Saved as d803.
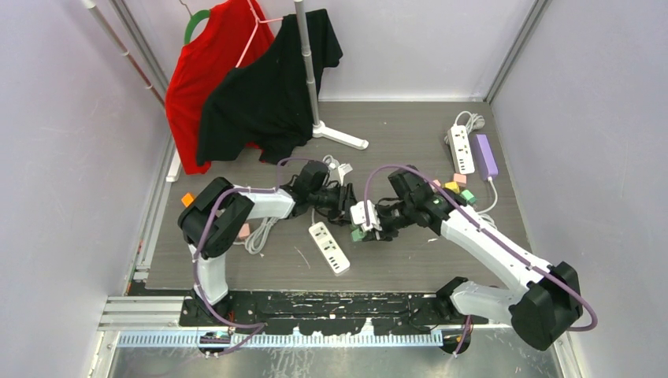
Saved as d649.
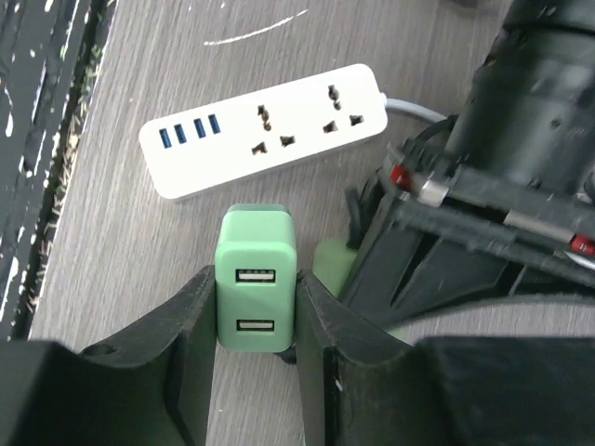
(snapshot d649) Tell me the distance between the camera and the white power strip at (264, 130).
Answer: About 25.3 centimetres
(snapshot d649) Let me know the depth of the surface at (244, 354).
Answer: About 27.7 centimetres
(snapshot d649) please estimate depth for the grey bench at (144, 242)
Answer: About 26.1 centimetres
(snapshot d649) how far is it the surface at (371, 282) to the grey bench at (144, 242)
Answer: About 15.6 centimetres
